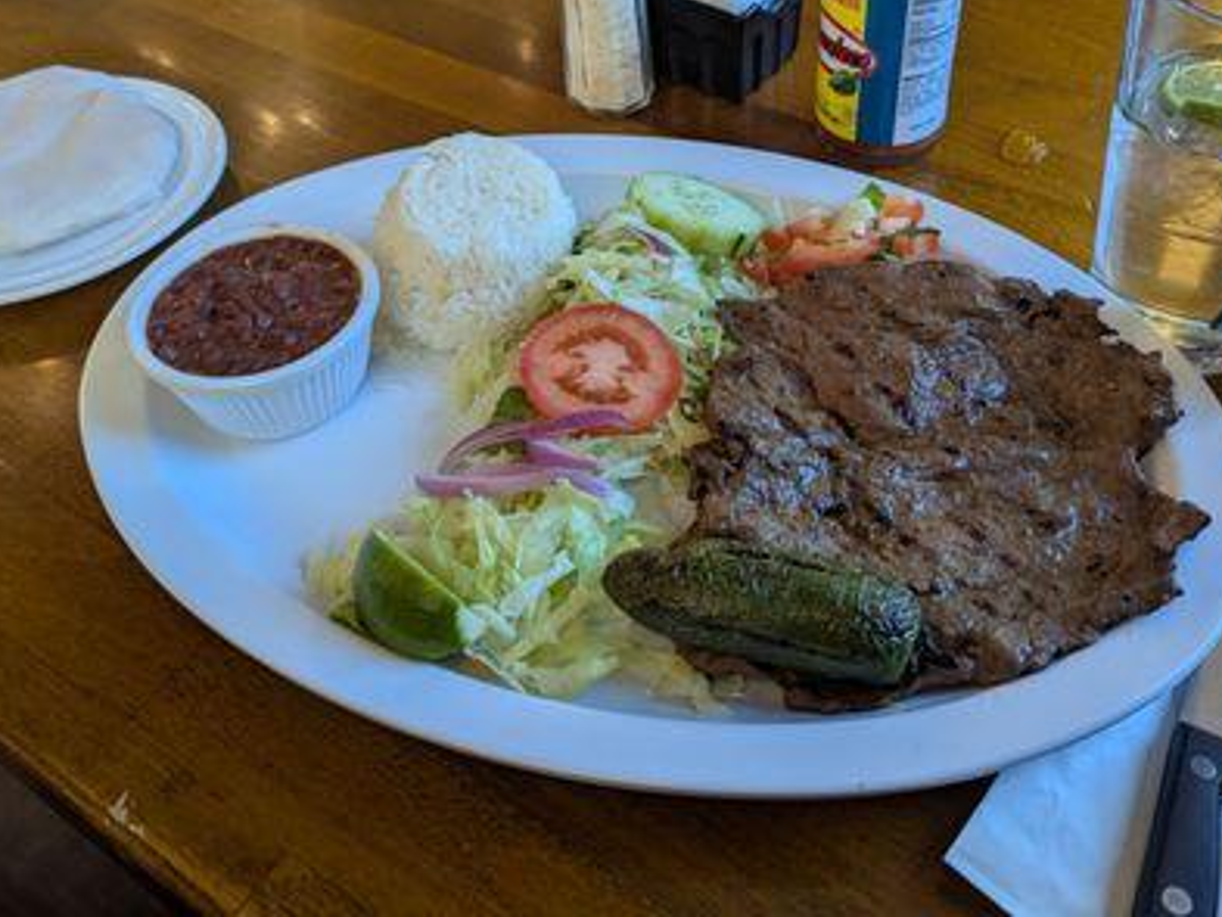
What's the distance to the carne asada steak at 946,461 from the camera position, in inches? Close to 17.5 inches.
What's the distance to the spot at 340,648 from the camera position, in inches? Close to 16.5 inches.
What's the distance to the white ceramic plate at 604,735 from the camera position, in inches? Close to 15.6 inches.
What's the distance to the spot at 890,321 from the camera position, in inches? Close to 19.1 inches.
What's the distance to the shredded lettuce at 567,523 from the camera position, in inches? Close to 17.9 inches.
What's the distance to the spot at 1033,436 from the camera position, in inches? Close to 17.8 inches.
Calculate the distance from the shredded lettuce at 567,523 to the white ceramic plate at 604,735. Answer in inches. About 2.9 inches.
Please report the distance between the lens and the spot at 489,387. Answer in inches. I'd say 20.1 inches.
